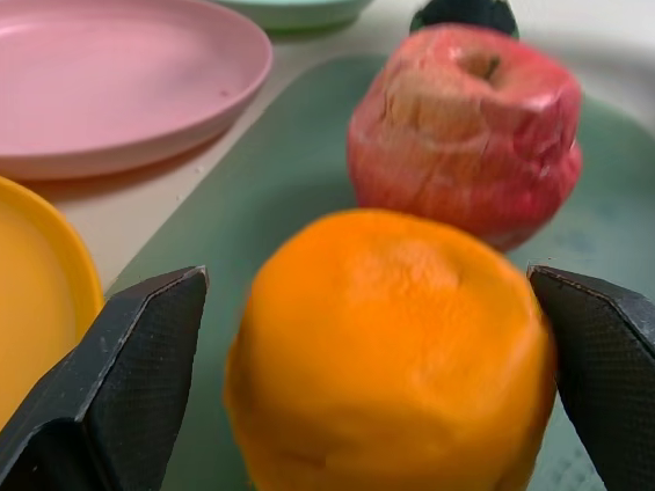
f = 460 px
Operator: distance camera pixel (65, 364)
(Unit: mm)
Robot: about 62 mm
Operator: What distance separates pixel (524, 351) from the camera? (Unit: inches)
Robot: about 3 in
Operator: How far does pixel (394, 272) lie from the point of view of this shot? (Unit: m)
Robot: about 0.09 m
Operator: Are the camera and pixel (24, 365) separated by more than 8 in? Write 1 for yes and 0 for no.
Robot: 0
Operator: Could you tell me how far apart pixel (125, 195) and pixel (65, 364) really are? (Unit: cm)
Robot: about 14 cm
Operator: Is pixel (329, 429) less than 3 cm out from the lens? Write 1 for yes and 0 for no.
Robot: 0
